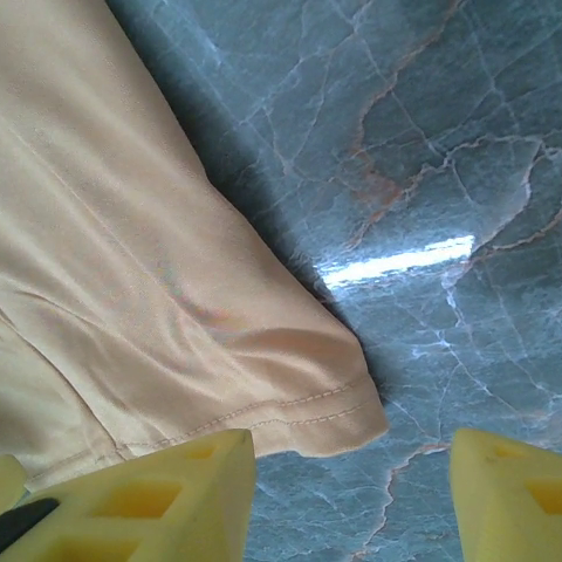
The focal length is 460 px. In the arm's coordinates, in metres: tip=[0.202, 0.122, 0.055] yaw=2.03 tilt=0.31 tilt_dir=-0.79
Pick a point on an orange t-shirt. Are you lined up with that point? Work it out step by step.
Orange t-shirt: pixel (123, 269)
Spot straight below the gripper: (396, 326)
Offset right in the picture ≈ -0.083 m
Offset up in the picture ≈ 0.008 m
Picture right, in the arm's axes = (cos(yaw), sin(yaw)) = (cos(2.03), sin(2.03)) = (-0.443, 0.896)
Picture up, in the arm's axes = (-sin(yaw), cos(yaw)) = (-0.896, -0.443)
Move = offset right × picture right + offset up × picture up = -0.083 × (-0.443, 0.896) + 0.008 × (-0.896, -0.443) = (0.030, -0.078) m
Goal = tip + move = (0.202, 0.122) + (0.030, -0.078) = (0.232, 0.044) m
Length of the move = √(0.030² + (-0.078)²) = 0.084 m
Lined up (within 0.02 m)? 0.084 ≥ 0.02, so no
